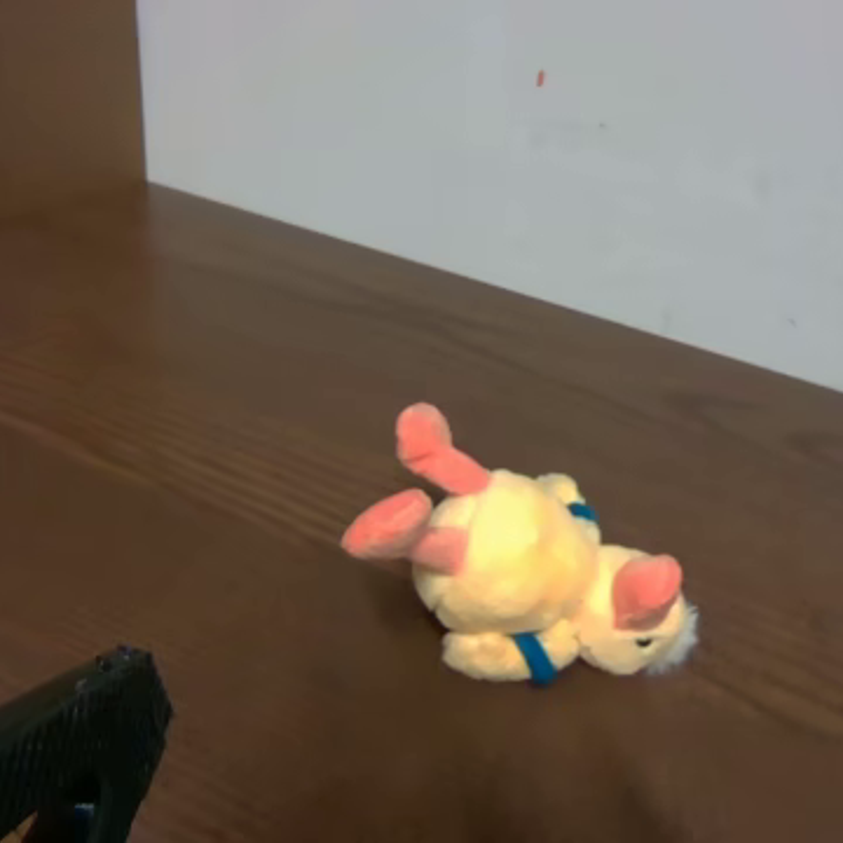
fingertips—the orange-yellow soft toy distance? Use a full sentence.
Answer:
The Euclidean distance from the gripper fingertips to the orange-yellow soft toy is 0.187m.
